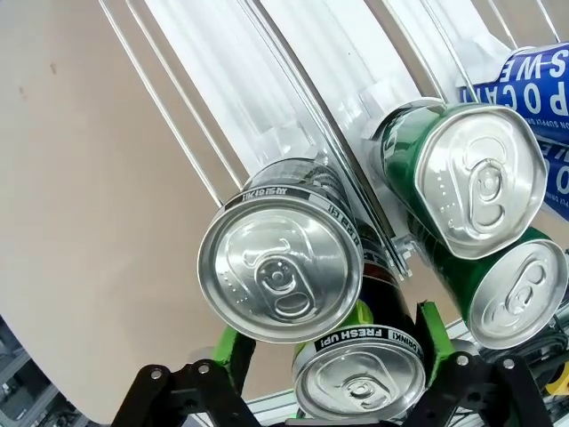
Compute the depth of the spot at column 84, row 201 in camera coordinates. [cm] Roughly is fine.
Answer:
27 cm.
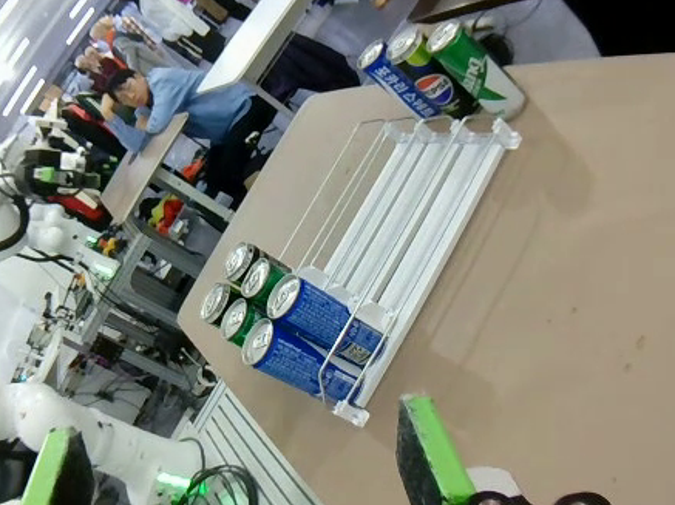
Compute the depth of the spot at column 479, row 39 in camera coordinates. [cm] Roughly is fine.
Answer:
251 cm.
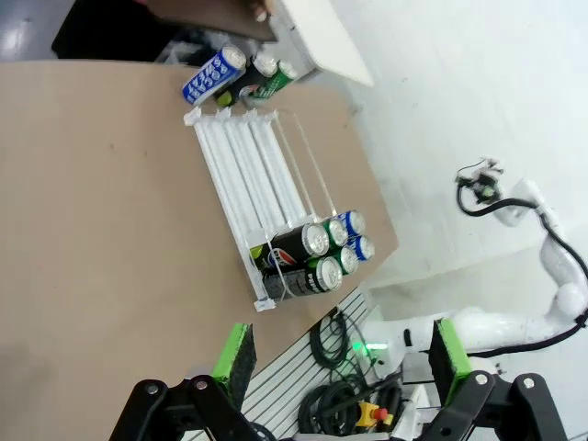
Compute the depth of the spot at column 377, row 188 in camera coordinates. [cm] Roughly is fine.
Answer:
112 cm.
